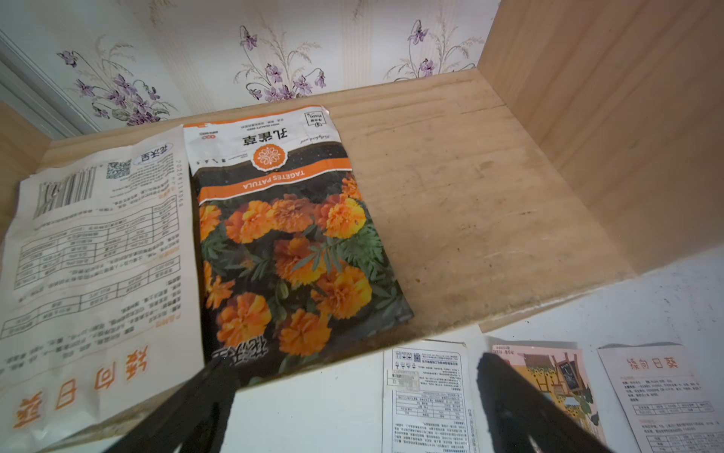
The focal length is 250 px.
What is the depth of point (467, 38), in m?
0.315
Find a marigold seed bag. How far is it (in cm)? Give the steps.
Location: (302, 293)
Edges: (203, 264), (362, 198)
Size in the image = √((362 − 203)² + (264 − 198)²) = 172 px
True size ≈ 10.1 cm
Depth = focal length × true size ÷ size in the image = 250 × 10.1 ÷ 172 = 14.7 cm
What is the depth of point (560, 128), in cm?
17.2
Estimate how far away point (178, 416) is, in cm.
6.6
